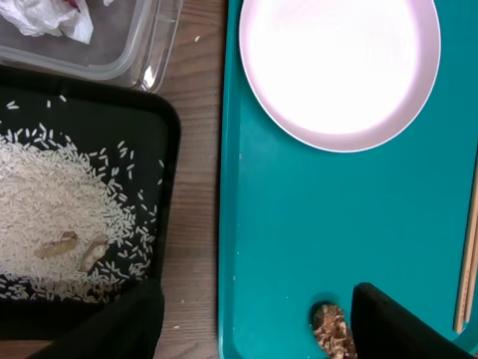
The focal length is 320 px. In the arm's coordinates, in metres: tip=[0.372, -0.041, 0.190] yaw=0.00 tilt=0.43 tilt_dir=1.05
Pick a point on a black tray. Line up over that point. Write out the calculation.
Black tray: pixel (106, 115)
Where the gripper would land: (206, 200)
Gap right in the image ≈ -0.080 m
Gap up in the image ≈ 0.070 m
Image right, in the arm's axes = (cos(yaw), sin(yaw)) = (cos(0.00), sin(0.00)) = (1.000, 0.000)
Image up, in the arm's axes = (-sin(yaw), cos(yaw)) = (0.000, 1.000)
Move = gap right × image right + gap up × image up = -0.080 × (1.000, 0.000) + 0.070 × (0.000, 1.000) = (-0.080, 0.070) m
New position = tip + move = (0.372, -0.041) + (-0.080, 0.070) = (0.292, 0.029) m
Distance to move = √((-0.080)² + 0.070²) = 0.106 m
Lined up before the move (within 0.02 m)? 0.106 ≥ 0.02, so no
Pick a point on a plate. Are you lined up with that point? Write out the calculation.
Plate: pixel (341, 55)
Where the gripper would land: (206, 200)
Gap right in the image ≈ 0.121 m
Gap up in the image ≈ 0.132 m
Image right, in the arm's axes = (cos(yaw), sin(yaw)) = (cos(0.00), sin(0.00)) = (1.000, 0.000)
Image up, in the arm's axes = (-sin(yaw), cos(yaw)) = (0.000, 1.000)
Move = gap right × image right + gap up × image up = 0.121 × (1.000, 0.000) + 0.132 × (0.000, 1.000) = (0.121, 0.132) m
New position = tip + move = (0.372, -0.041) + (0.121, 0.132) = (0.493, 0.091) m
Distance to move = √(0.121² + 0.132²) = 0.179 m
Lined up (within 0.02 m)? 0.179 ≥ 0.02, so no
